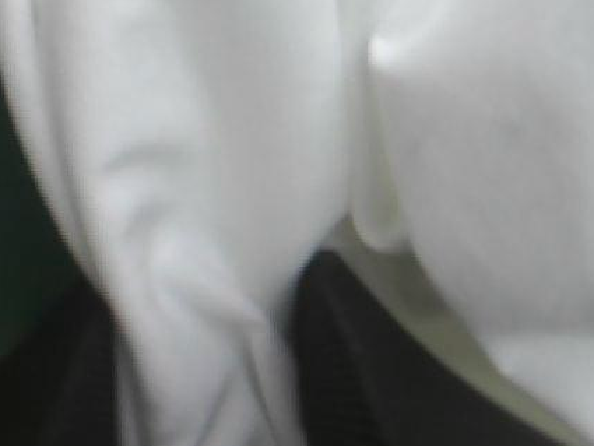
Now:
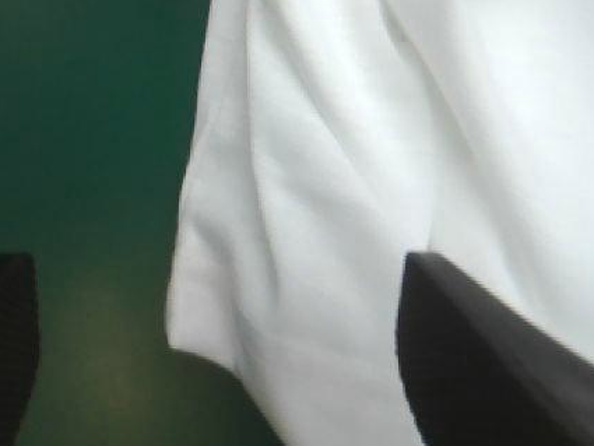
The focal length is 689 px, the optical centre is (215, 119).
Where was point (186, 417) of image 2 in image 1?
out of view
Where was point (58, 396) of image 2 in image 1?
out of view
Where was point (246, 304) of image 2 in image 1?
out of view
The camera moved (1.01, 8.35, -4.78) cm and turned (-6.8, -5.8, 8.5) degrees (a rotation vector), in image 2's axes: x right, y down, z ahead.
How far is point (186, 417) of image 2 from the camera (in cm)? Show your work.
In image 1: out of view, so can't triangulate
Depth ≈ 19.2 cm
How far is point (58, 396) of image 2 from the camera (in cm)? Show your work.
In image 1: out of view, so can't triangulate
Depth ≈ 20.1 cm
